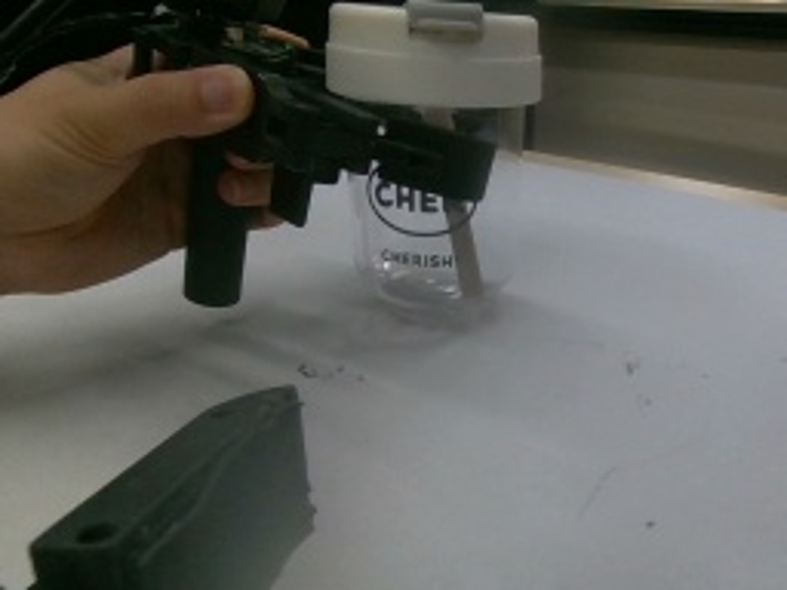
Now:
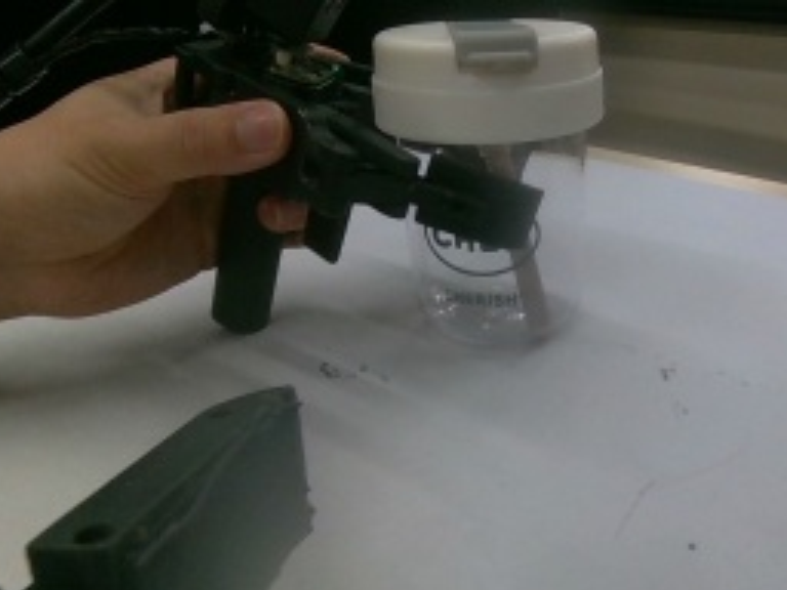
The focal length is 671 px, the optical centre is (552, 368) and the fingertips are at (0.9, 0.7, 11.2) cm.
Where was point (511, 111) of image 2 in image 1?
[459, 78]
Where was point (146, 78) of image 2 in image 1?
[107, 64]
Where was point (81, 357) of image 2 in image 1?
[62, 355]
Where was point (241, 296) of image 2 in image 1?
[211, 273]
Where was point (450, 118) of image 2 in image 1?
[403, 79]
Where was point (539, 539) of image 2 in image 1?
[501, 516]
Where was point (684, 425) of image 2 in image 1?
[641, 411]
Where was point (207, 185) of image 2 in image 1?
[172, 163]
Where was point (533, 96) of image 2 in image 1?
[478, 67]
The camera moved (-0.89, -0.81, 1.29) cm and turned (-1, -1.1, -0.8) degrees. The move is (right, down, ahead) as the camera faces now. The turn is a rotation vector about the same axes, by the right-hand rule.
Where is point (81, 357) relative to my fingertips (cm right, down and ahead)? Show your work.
In image 1: (62, 355)
Lens distortion: small, but the parallax is too slight for a reliable depth
Estimated depth ≈ 27.1 cm
Right of the camera ≈ -19.2 cm
Down from the camera ≈ -0.4 cm
From the fingertips = (right, down, depth) - fingertips = (-19.2, -0.4, 27.1) - (0.9, 0.7, 11.2) = (-20.1, -1.1, 15.9) cm
Between the fingers? no
